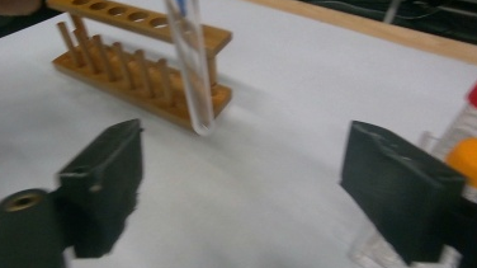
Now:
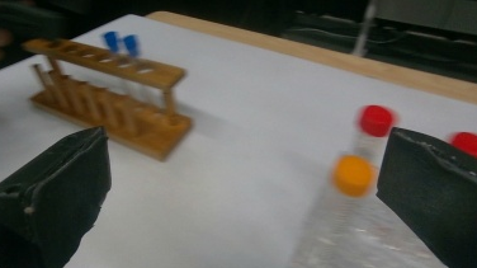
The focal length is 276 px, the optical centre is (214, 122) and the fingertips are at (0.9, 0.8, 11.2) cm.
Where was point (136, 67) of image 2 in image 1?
[175, 29]
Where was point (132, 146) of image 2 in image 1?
[167, 117]
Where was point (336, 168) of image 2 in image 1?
[453, 150]
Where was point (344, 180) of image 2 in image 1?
[473, 167]
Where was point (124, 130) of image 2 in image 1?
[159, 99]
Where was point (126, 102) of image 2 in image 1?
[160, 68]
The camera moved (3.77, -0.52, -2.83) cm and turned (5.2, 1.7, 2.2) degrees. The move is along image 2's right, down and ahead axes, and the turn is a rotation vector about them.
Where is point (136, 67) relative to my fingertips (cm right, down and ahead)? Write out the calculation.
In image 1: (175, 29)
Lens distortion: small
Corrected for the turn = (175, 29) rotated by (-5.2, -1.7, -2.2) degrees = (165, 57)
Shift in x = 165 - 136 = 29 px
Pixels from centre = 165 - 214 = -49 px
Depth = (focal length * move right - pixels from centre * move ahead) / shift = (276 * 3.77 - (-49) * (-2.83)) / 29 = (1040.52 - 138.67) / 29 = 901.85 / 29 = 31.1 cm
Right of the camera = (x - centre x) * depth / focal length = (136 - 214) * 31.1 / 276 = -8.8 cm
Down from the camera = (y - centre y) * depth / focal length = (67 - 122) * 31.1 / 276 = -6.2 cm
From the fingertips = (right, down, depth) - fingertips = (-8.8, -6.2, 31.1) - (0.9, 0.8, 11.2) = (-9.7, -7.0, 19.9) cm
Would the fingertips close on that exact spot? no
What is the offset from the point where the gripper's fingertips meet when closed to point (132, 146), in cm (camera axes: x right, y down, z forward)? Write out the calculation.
In image 1: (167, 117)
Lens distortion: small
Corrected for the turn = (167, 117) rotated by (-5.2, -1.7, -2.2) degrees = (159, 144)
Shift in x = 159 - 132 = 27 px
Pixels from centre = 159 - 214 = -55 px
Depth = (focal length * move right - pixels from centre * move ahead) / shift = (276 * 3.77 - (-55) * (-2.83)) / 27 = (1040.52 - 155.65) / 27 = 884.87 / 27 = 32.8 cm
Right of the camera = (x - centre x) * depth / focal length = (132 - 214) * 32.8 / 276 = -9.7 cm
Down from the camera = (y - centre y) * depth / focal length = (146 - 122) * 32.8 / 276 = 2.9 cm
From the fingertips = (right, down, depth) - fingertips = (-9.7, 2.9, 32.8) - (0.9, 0.8, 11.2) = (-10.6, 2.1, 21.6) cm
Would the fingertips close on that exact spot? no
